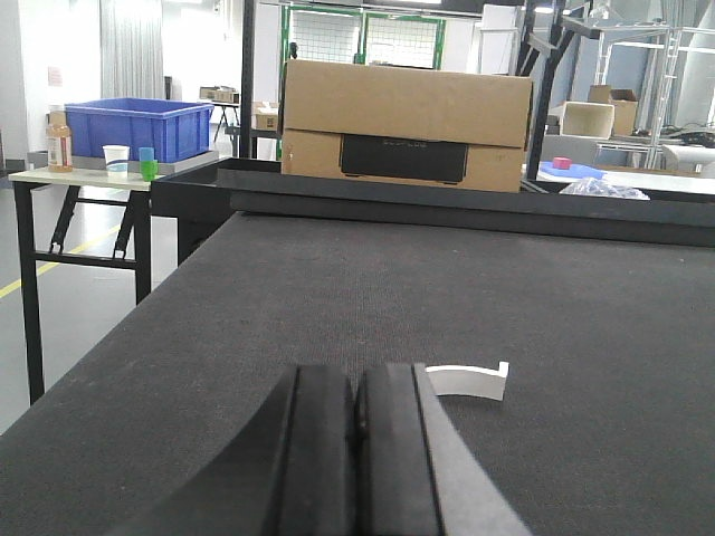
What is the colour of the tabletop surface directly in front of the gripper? The tabletop surface is dark grey.
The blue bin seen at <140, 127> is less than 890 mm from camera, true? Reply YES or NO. NO.
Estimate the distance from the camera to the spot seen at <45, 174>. 1429 mm.
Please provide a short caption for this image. Robot gripper above a workshop table
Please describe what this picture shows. The picture shows a gripper over a mostly empty table bearing a small white object, with a large box, a plastic bin and various items in a workspace behind it.
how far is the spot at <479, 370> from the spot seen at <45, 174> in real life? 1340 mm.
